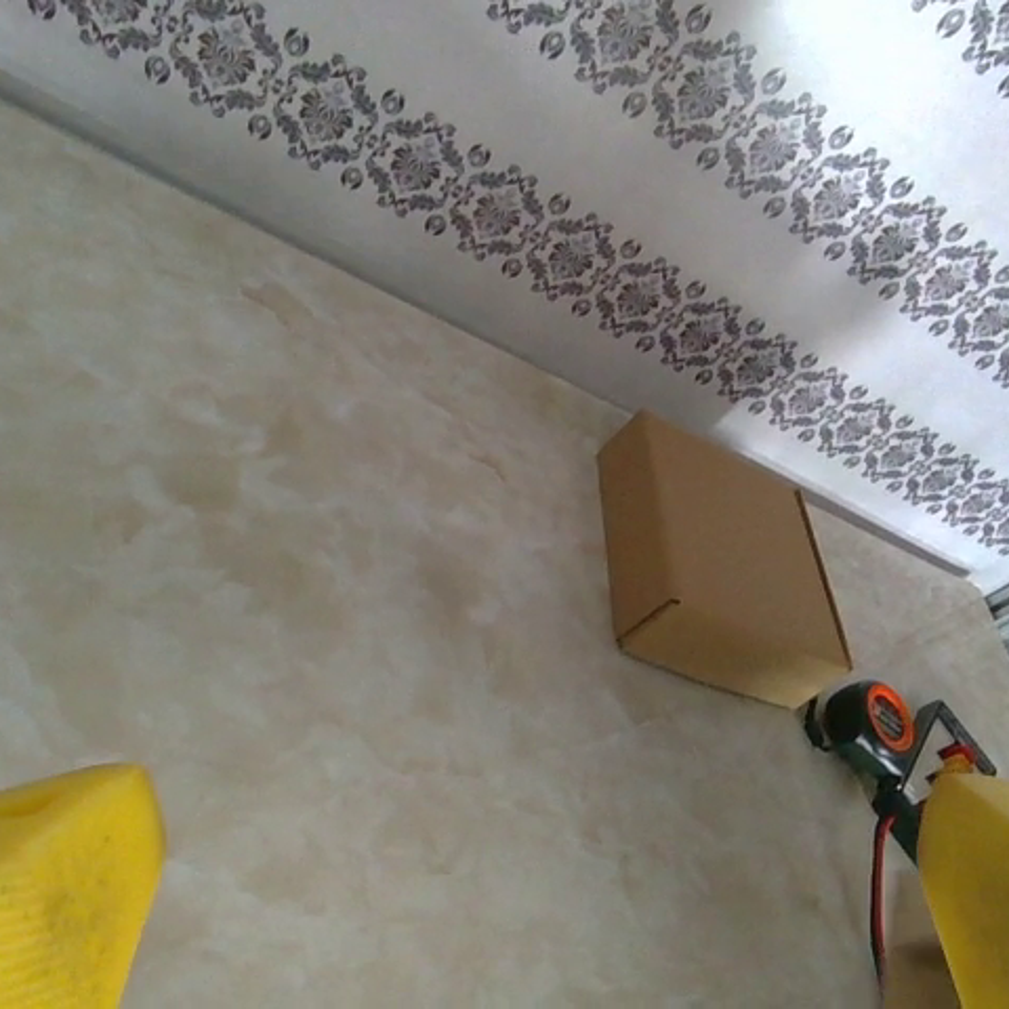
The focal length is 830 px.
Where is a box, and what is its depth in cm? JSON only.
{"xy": [719, 587], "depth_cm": 48.1}
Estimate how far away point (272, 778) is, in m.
0.324
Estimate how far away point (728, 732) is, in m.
0.496
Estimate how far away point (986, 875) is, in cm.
8.2
